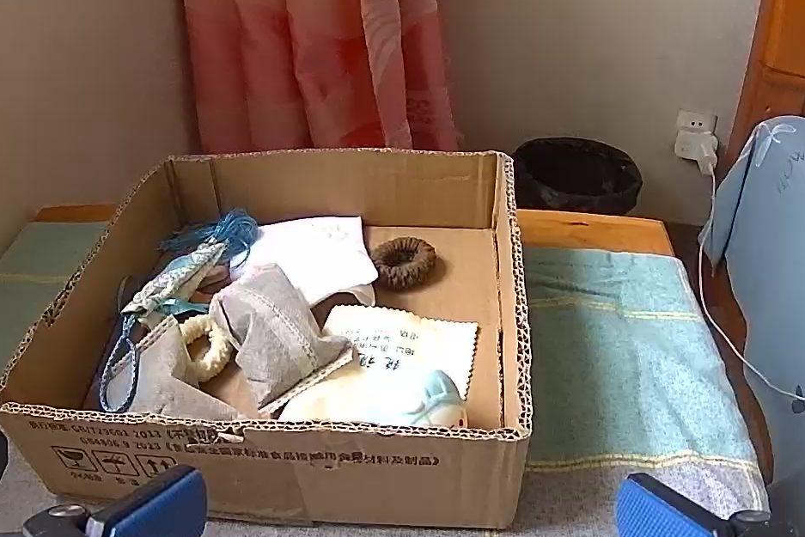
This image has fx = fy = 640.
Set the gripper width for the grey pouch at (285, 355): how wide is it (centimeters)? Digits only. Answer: 4.9
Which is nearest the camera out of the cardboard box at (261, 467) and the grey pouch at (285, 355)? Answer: cardboard box
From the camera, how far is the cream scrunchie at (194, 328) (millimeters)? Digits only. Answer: 356
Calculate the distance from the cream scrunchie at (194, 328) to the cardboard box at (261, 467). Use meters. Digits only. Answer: 0.125
